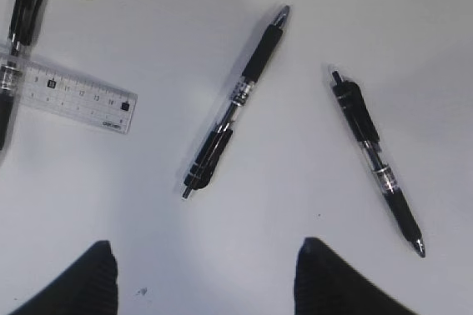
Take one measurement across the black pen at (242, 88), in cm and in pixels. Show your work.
Actual span ≈ 13.8 cm
Edge pixels: (192, 190), (284, 7)
Span in pixels = sqrt((284 - 192)^2 + (190 - 7)^2) = 205 px
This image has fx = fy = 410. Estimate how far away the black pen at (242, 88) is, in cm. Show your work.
Depth = focal length * actual span / span in pixels = 410 * 13.8 / 205 = 27.6 cm
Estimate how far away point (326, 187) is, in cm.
29.5
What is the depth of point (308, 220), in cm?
29.8
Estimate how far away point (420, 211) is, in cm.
29.7
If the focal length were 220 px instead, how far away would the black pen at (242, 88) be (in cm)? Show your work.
Depth = focal length * actual span / span in pixels = 220 * 13.8 / 205 = 14.8 cm
